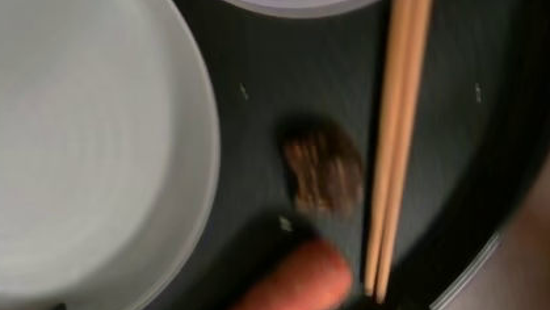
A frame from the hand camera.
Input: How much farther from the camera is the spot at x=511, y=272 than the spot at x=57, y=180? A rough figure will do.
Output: 76 millimetres
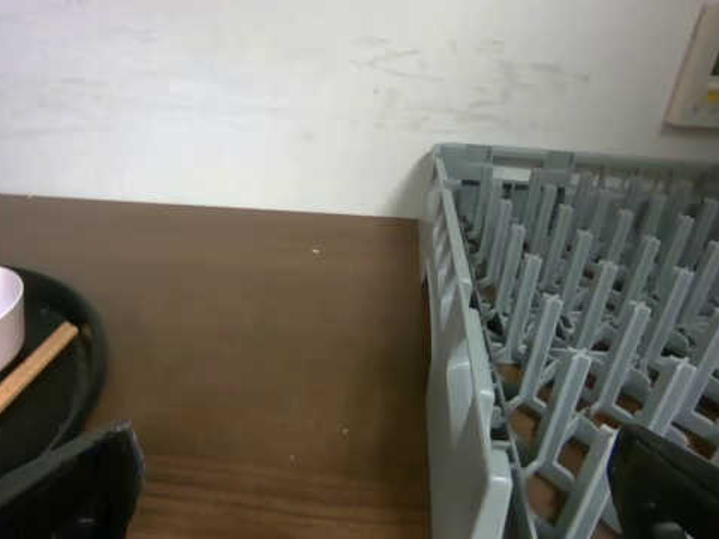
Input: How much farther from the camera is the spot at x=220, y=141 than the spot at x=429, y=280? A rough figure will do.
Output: 170 millimetres
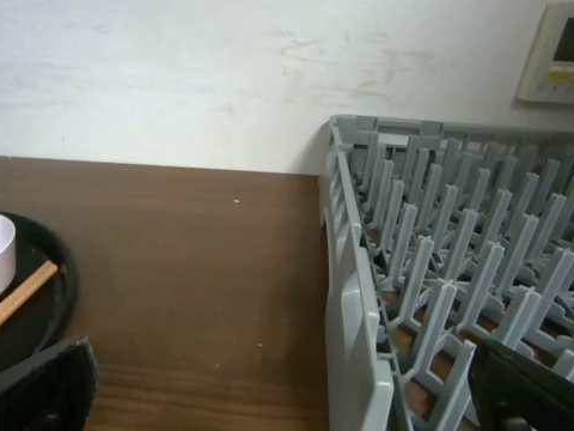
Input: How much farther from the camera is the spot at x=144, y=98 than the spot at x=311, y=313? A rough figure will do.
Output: 214 millimetres
